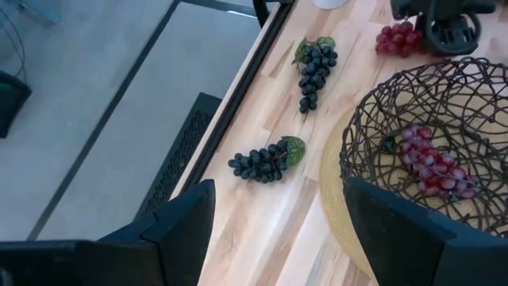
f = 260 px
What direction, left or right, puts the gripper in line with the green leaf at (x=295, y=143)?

Right

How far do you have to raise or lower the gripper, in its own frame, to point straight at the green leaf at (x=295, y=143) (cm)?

10.1 cm down

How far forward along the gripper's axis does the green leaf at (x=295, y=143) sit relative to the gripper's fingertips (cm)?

34.8 cm

